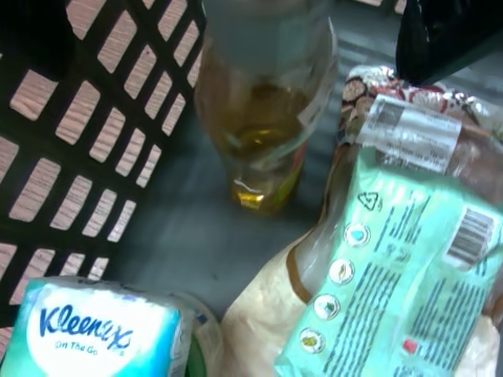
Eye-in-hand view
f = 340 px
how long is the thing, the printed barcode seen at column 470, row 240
It comes to about 26 mm.
